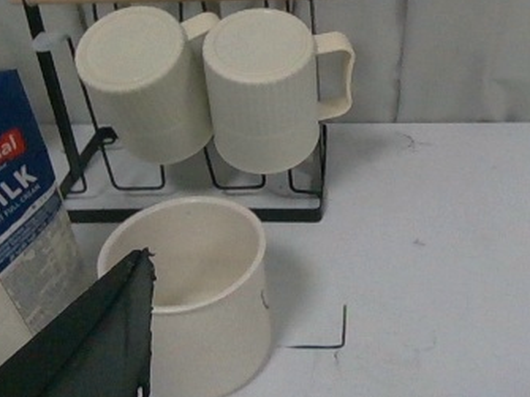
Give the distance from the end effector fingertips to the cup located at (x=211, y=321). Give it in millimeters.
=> ~258 mm
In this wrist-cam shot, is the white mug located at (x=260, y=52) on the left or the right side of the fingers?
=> left
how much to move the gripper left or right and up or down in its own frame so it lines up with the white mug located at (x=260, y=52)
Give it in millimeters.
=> left: 57 mm / down: 106 mm
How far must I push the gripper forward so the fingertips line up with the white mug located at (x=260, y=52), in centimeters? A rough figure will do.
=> ~31 cm
